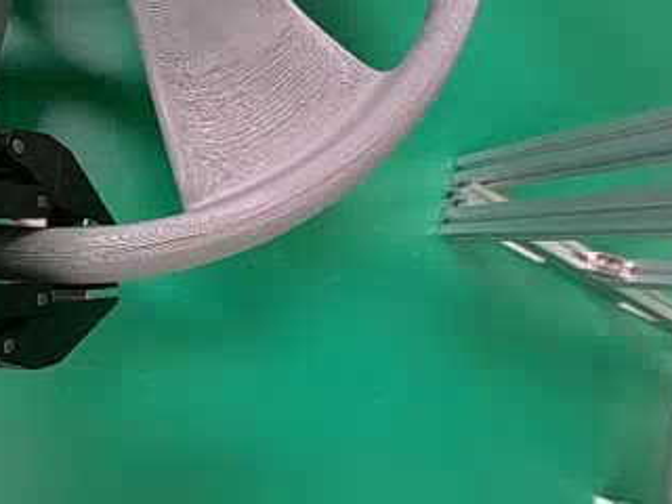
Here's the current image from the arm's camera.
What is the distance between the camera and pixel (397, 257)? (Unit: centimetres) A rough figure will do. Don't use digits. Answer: Thirty-two centimetres.
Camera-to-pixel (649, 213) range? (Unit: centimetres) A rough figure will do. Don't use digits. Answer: Twenty-two centimetres.
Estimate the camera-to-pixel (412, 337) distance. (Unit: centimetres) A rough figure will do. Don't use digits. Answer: Thirty-two centimetres.
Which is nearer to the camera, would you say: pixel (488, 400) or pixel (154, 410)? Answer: Pixel (154, 410).
